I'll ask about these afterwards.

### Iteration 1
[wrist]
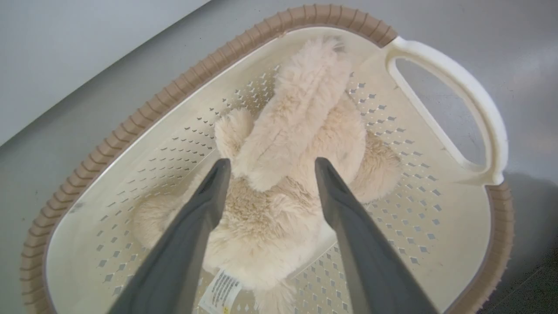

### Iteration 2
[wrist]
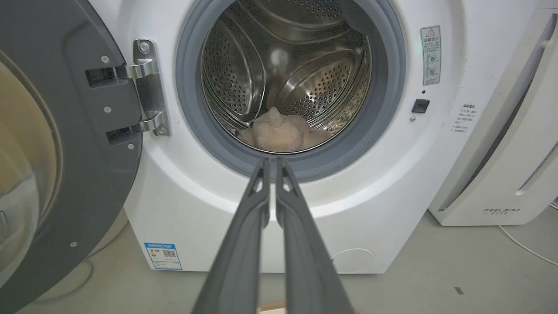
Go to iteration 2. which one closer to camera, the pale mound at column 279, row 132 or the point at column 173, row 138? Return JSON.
{"answer": "point at column 173, row 138"}

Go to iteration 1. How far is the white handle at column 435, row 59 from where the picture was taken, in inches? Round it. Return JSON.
{"answer_in": 5}

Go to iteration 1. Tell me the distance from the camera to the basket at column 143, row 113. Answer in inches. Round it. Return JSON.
{"answer_in": 5}

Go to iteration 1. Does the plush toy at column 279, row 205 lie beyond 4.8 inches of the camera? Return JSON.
{"answer": true}

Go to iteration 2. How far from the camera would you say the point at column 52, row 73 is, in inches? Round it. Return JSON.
{"answer_in": 8}

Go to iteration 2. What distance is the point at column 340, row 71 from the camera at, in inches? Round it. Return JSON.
{"answer_in": 27}

